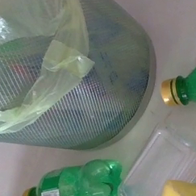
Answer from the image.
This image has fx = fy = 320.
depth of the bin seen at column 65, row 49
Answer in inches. 10.7 inches
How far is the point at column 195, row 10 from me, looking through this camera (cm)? 40.5 centimeters
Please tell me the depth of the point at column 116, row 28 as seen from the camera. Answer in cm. 35.5 centimeters
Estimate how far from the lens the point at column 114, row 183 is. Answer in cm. 37.7 centimeters
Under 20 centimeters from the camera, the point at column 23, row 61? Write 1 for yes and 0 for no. 0
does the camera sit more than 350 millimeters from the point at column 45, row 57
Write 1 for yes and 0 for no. 0
